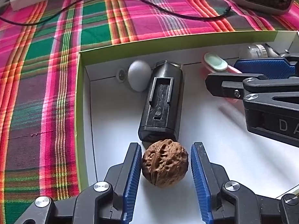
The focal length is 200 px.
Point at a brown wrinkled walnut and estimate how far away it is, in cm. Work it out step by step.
Pixel: (164, 162)
Endpoints: (145, 178), (184, 147)
Span in pixels = √((184 − 145)² + (178 − 147)²) = 50 px
Actual span ≈ 2.8 cm
Distance from the camera = focal length × actual span / span in pixels = 200 × 2.8 / 50 = 11.2 cm
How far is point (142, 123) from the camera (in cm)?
12.9
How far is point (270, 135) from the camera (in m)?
0.08
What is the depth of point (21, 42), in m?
0.21
